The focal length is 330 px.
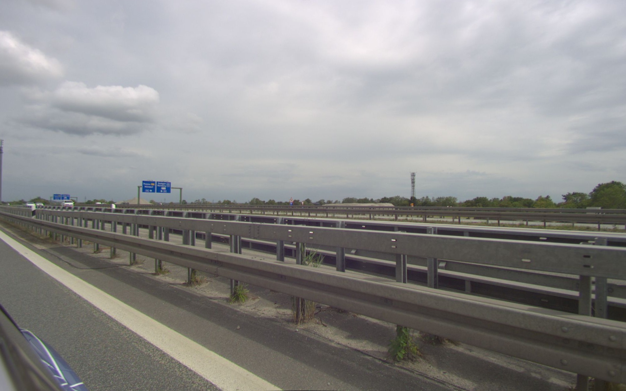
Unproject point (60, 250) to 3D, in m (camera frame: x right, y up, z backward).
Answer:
(-7.68, -1.70, -10.08)

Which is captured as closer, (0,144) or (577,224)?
(577,224)

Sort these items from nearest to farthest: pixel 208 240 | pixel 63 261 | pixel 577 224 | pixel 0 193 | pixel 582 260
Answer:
pixel 582 260
pixel 208 240
pixel 63 261
pixel 577 224
pixel 0 193

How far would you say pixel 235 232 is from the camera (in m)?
15.9

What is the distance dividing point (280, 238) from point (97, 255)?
617 centimetres

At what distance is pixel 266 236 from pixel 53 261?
7081mm

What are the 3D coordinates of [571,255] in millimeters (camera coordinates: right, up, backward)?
(1690, -382, -2085)

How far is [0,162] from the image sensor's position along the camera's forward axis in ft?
154

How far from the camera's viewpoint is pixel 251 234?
14771 millimetres

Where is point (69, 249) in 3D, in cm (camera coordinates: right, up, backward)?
(-764, -171, -1041)

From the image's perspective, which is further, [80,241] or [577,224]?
[577,224]

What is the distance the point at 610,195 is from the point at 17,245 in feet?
317

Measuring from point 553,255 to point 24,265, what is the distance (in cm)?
1022

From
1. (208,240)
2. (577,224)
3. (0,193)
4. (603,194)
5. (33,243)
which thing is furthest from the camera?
(603,194)

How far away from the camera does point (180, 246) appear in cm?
1090

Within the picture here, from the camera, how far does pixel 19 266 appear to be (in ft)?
25.5

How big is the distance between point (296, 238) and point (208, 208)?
2792 centimetres

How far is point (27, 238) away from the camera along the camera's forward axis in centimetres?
1450

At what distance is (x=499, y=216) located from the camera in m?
16.8

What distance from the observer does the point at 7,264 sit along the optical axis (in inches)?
312

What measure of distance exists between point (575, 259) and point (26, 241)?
677 inches

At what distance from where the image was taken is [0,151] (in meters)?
46.8

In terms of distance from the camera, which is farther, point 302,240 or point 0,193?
point 0,193
